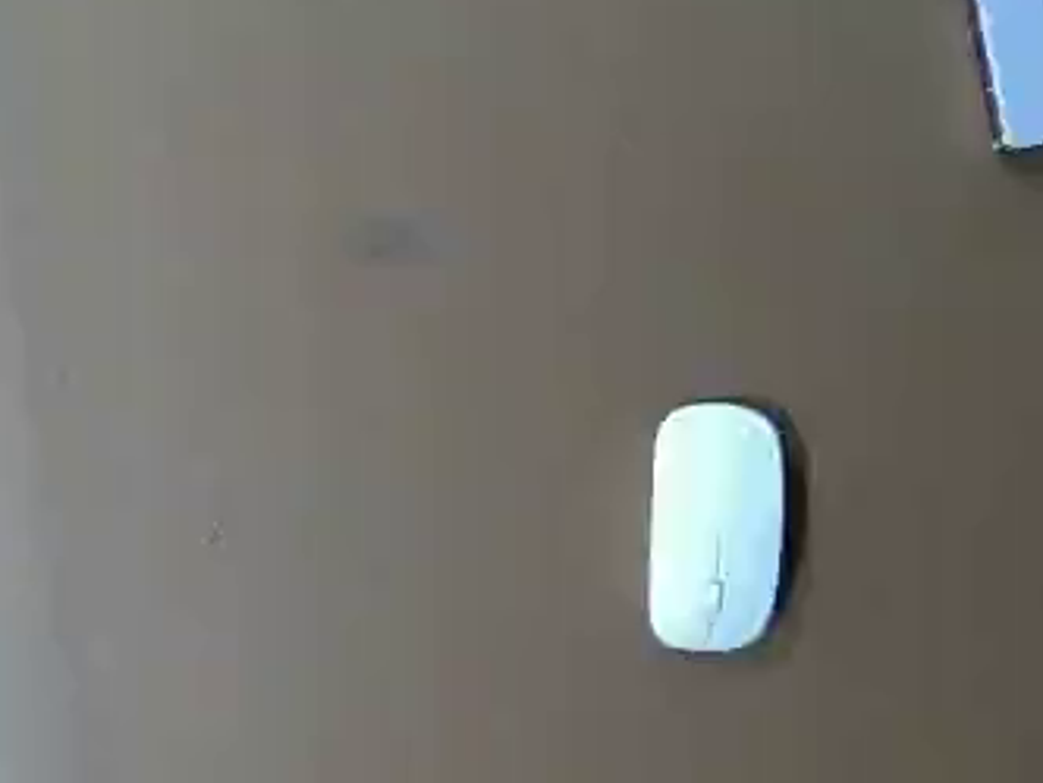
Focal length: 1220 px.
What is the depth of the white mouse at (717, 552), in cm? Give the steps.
True size ≈ 11.2 cm
Edges: (713, 652), (723, 404)
Apparent size = sqrt((723 - 713)^2 + (652 - 404)^2) = 248 px
Depth = focal length * true size / apparent size = 1220 * 11.2 / 248 = 55.1 cm
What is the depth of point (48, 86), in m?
0.55
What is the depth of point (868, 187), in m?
0.54
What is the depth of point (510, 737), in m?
0.58
